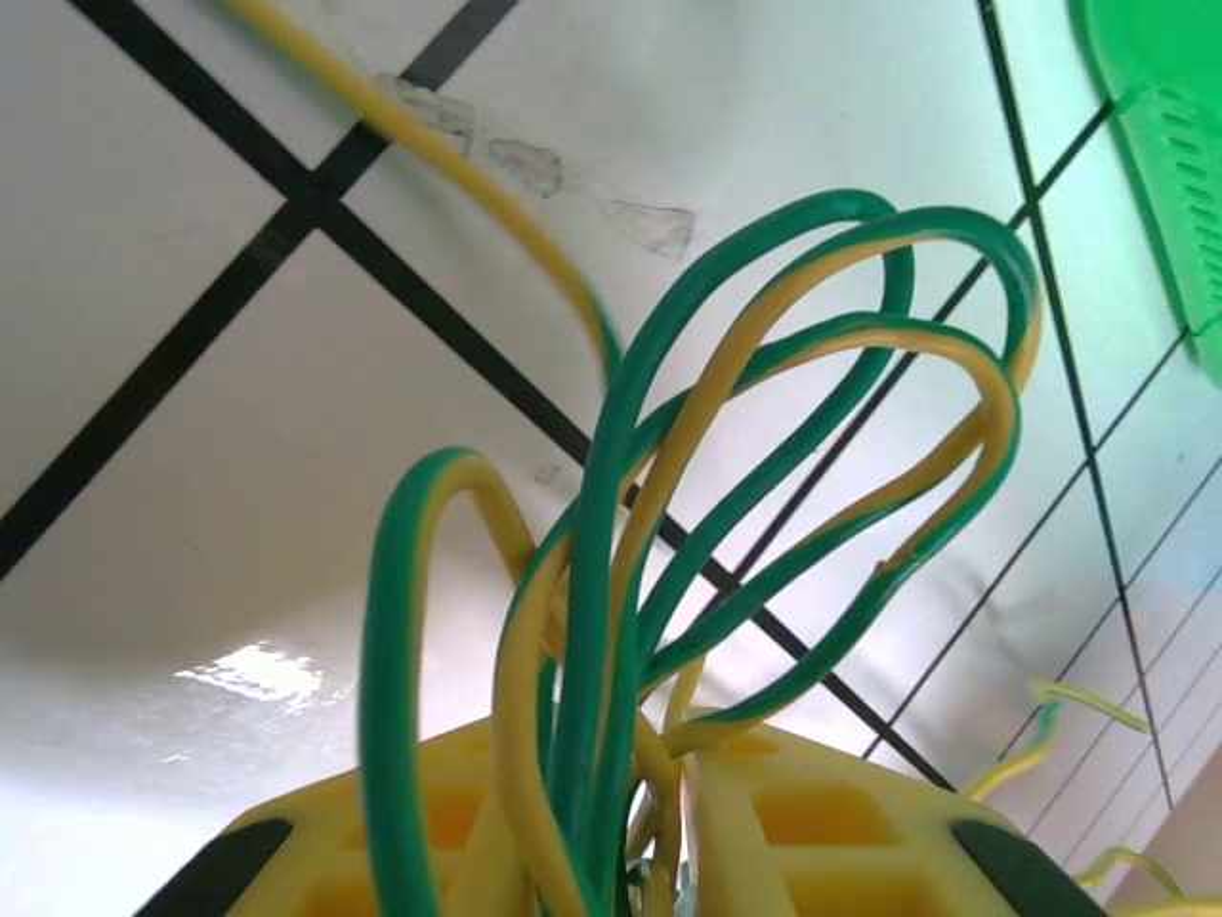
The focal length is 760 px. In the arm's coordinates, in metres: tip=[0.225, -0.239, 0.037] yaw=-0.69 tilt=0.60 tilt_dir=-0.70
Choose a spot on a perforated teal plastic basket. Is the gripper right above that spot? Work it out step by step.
Perforated teal plastic basket: at (1152, 48)
Going straight down, the gripper lands at: (505, 611)
Error right in the image ~ 0.121 m
Error up in the image ~ 0.078 m
Image right, in the arm's axes = (cos(yaw), sin(yaw)) = (cos(-0.69), sin(-0.69)) = (0.771, -0.637)
Image up, in the arm's axes = (-sin(yaw), cos(yaw)) = (0.637, 0.771)
Move = error right * image right + error up * image up = 0.121 * (0.771, -0.637) + 0.078 * (0.637, 0.771) = (0.143, -0.017) m
Goal = tip + move = (0.225, -0.239) + (0.143, -0.017) = (0.368, -0.256) m
Length of the move = sqrt(0.143**2 + (-0.017)**2) = 0.144 m
Lined up (within 0.02 m)? 0.144 >= 0.02, so no
